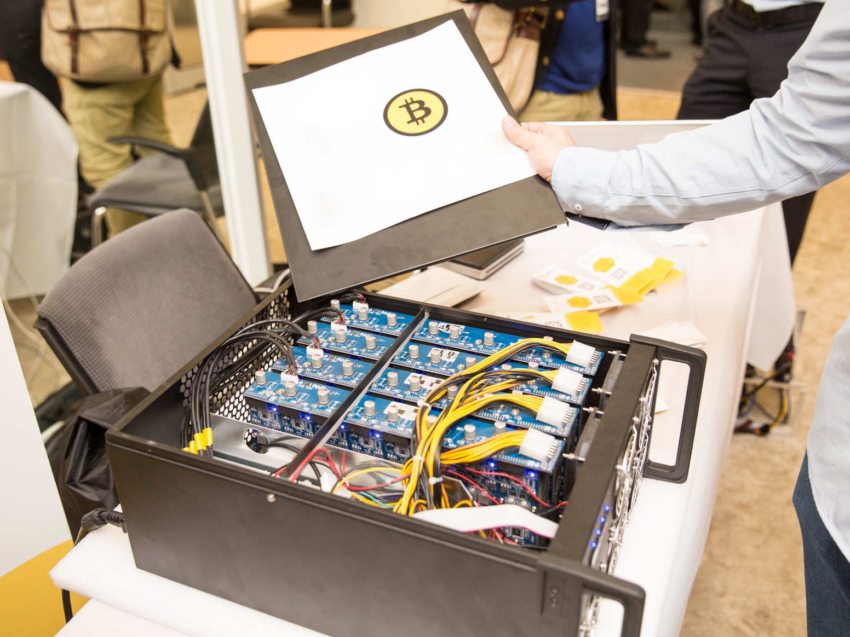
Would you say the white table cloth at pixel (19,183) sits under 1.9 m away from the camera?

No

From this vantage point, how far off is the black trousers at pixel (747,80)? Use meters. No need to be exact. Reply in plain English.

From the lens, the black trousers at pixel (747,80) are about 2.6 m away.

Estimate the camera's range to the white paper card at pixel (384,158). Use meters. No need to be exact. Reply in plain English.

By my estimate, the white paper card at pixel (384,158) is 1.5 m from the camera.

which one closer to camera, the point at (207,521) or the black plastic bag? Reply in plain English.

Between the point at (207,521) and the black plastic bag, the one more in the foreground is the point at (207,521).

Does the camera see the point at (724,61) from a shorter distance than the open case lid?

No

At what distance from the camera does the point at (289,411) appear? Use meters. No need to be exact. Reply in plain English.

The estimated depth of the point at (289,411) from the camera is 1.4 m.

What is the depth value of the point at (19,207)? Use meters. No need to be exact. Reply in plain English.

Looking through the camera, the point at (19,207) is about 2.8 m away.

